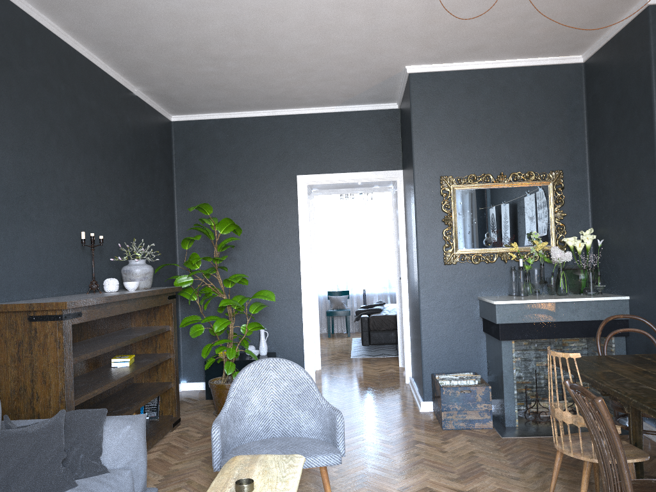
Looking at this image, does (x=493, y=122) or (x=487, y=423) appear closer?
(x=487, y=423)

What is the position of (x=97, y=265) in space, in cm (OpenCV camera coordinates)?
(-176, 8, 434)

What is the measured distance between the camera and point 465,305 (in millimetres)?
4925

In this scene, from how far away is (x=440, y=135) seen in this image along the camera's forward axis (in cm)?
495

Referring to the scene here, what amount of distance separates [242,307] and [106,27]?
7.90 feet

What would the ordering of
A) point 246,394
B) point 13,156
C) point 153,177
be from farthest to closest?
point 153,177 → point 13,156 → point 246,394

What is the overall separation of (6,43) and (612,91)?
4.21m

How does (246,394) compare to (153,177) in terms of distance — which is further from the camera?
(153,177)

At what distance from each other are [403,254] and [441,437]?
2310mm

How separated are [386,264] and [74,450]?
8426 millimetres

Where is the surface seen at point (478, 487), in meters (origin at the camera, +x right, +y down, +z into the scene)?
(0.86, 1.32, 3.23)

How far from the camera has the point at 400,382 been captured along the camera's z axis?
6.10m

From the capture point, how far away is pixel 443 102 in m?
4.96

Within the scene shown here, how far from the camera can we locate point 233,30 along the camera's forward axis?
4045 mm

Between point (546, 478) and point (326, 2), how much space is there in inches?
127

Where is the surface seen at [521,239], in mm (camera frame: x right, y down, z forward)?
(1665, -136, 4882)

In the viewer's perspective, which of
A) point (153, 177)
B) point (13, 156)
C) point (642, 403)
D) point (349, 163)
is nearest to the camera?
point (642, 403)

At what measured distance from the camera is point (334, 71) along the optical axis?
5.00m

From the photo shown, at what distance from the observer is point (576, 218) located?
192 inches

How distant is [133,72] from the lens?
480 cm

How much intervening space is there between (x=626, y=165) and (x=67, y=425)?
4022 millimetres

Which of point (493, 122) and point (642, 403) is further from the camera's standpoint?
point (493, 122)

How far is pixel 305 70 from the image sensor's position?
4953 millimetres
